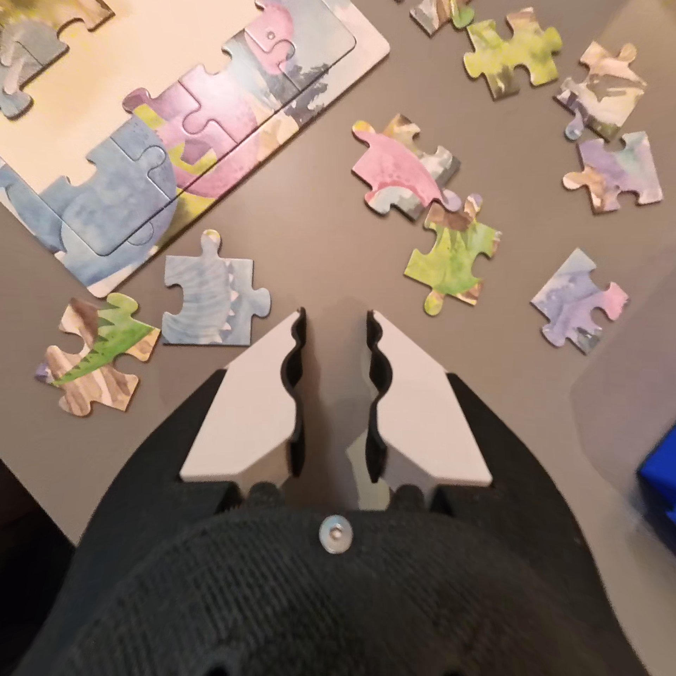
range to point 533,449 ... 6.5 inches
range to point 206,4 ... 6.2 inches
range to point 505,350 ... 6.5 inches
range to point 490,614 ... 1.6 inches
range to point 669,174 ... 7.0 inches
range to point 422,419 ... 3.0 inches
